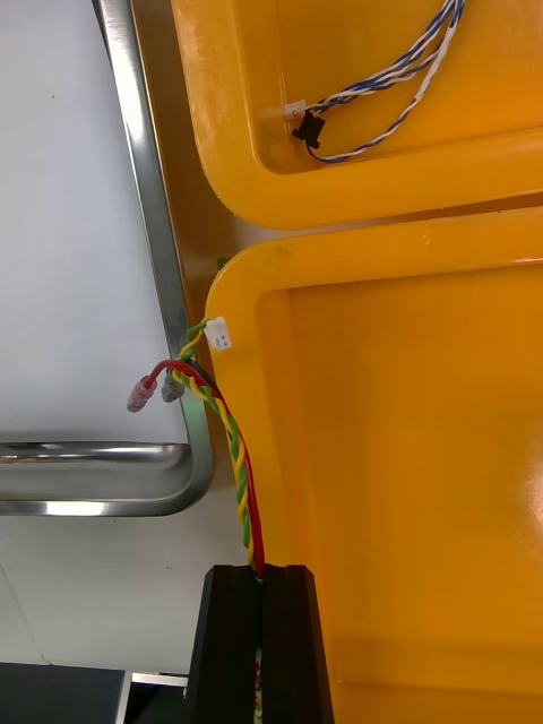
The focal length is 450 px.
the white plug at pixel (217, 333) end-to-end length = 1.1cm.
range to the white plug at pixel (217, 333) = 14.1cm.
